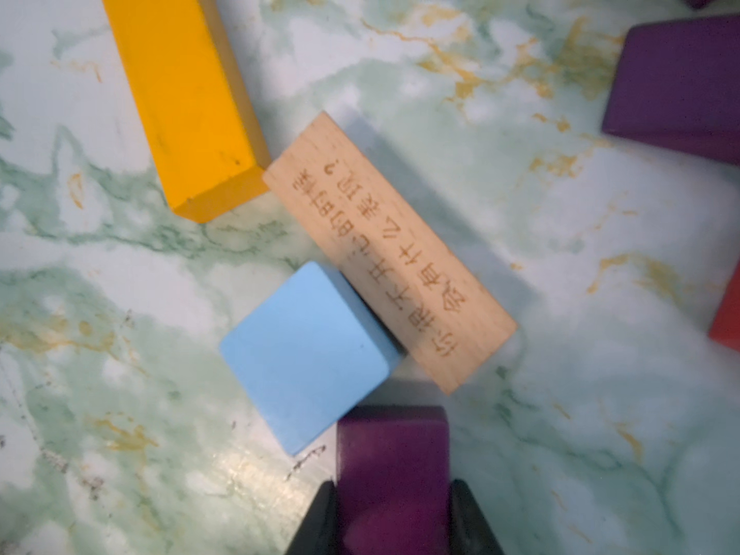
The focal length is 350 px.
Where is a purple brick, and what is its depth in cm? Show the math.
Location: (391, 440)
Endpoints: (338, 513), (448, 513)
Apparent size = 448 − 338 = 110 px
True size ≈ 2.6 cm
Distance = focal length × true size ÷ apparent size = 350 × 2.6 ÷ 110 = 8.3 cm
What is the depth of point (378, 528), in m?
0.08
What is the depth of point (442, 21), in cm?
10.7
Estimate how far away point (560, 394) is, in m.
0.10
